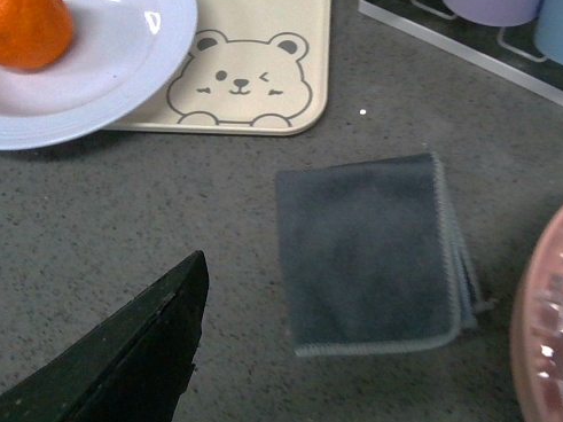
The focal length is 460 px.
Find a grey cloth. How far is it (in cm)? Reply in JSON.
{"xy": [382, 280], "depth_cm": 28.9}
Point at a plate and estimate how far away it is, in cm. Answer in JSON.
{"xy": [132, 2], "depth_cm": 41.0}
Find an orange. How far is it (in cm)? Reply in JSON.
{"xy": [28, 28], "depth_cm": 32.4}
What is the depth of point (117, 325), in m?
0.074
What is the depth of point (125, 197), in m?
0.318
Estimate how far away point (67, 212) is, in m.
0.311
